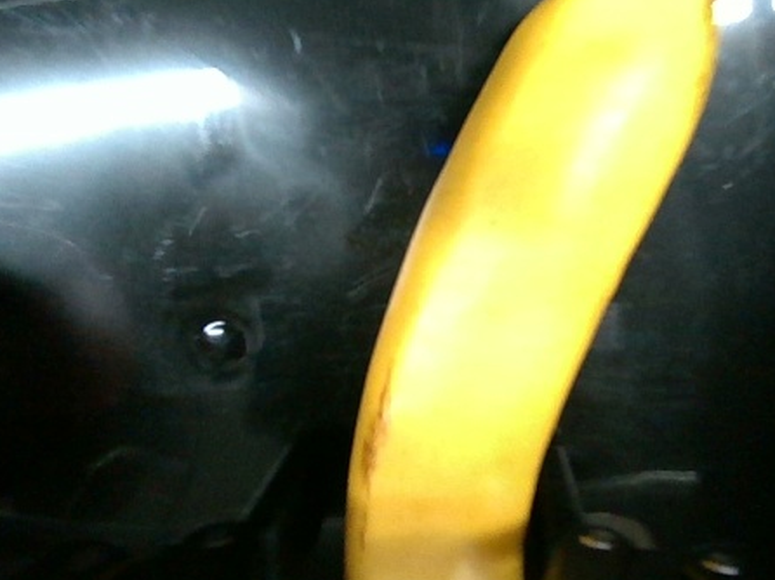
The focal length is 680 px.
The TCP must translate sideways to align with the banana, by 2cm right.
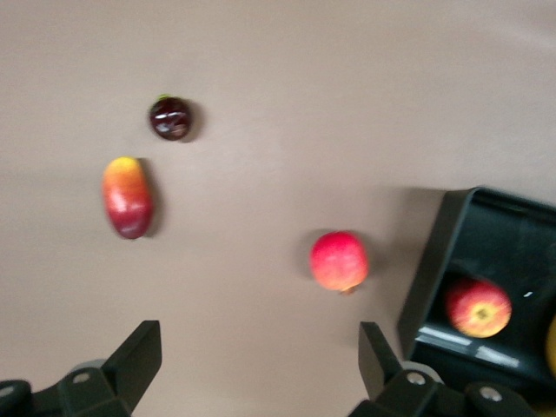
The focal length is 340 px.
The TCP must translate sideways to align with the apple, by 25cm right.
